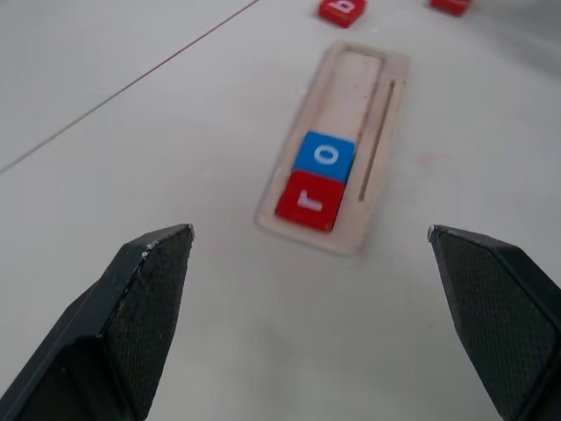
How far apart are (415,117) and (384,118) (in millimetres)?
18

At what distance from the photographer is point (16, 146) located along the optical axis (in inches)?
7.40

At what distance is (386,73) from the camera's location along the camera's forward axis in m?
0.23

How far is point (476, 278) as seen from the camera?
0.08m

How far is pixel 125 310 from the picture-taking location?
0.204ft

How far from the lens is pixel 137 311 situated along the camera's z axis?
6.6 centimetres

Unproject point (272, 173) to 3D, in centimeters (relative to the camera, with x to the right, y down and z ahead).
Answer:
(-0.4, -2.1, 18.4)

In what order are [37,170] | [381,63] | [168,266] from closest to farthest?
[168,266], [37,170], [381,63]

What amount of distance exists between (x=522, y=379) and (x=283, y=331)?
0.299ft

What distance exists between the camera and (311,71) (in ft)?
0.74

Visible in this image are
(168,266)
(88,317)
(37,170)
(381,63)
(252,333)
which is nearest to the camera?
(88,317)

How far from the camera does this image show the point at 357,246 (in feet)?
0.55

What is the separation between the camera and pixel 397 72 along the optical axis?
229 millimetres

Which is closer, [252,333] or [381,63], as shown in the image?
[252,333]

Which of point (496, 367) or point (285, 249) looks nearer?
point (496, 367)

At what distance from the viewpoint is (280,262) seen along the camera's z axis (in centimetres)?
16.1

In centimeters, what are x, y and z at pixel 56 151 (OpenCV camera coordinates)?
(-12.4, -3.4, 18.8)

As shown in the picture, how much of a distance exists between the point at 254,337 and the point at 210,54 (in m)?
0.19

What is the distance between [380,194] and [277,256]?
6.4 centimetres

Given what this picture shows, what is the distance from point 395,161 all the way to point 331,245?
0.06 m

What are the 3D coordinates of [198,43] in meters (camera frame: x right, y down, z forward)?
(-0.057, -0.117, 0.237)

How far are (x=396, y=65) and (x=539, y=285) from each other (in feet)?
0.68

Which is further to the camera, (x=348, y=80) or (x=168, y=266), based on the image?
(x=348, y=80)
